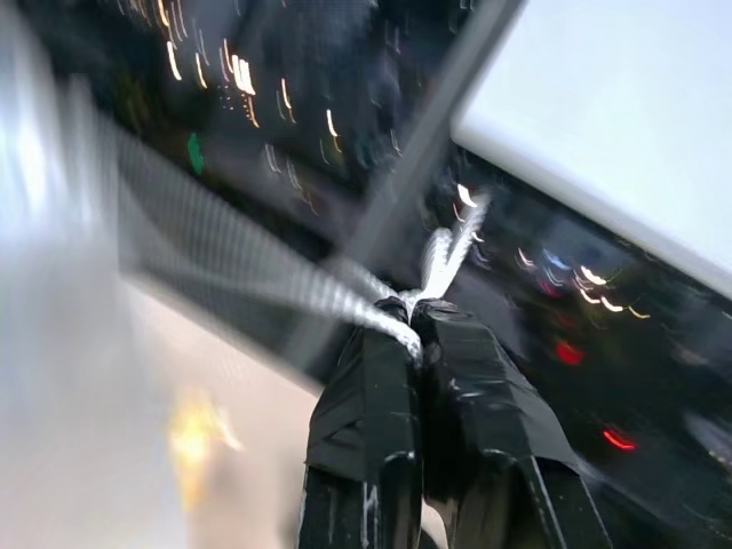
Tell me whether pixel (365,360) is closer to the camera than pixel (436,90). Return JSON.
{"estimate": true}
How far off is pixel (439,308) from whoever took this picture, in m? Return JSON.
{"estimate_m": 0.084}
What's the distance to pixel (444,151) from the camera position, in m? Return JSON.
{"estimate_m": 0.823}
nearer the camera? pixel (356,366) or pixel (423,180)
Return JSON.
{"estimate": "pixel (356,366)"}
